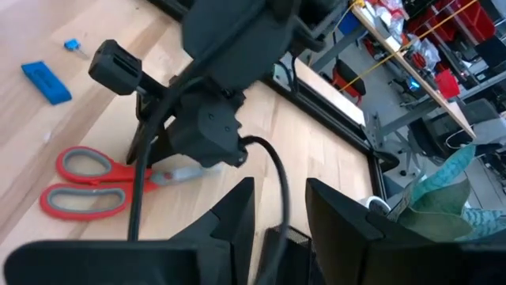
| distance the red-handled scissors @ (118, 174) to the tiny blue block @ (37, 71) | 5.4 inches |
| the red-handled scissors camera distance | 10.4 inches |
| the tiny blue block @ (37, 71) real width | 0.8 inches |
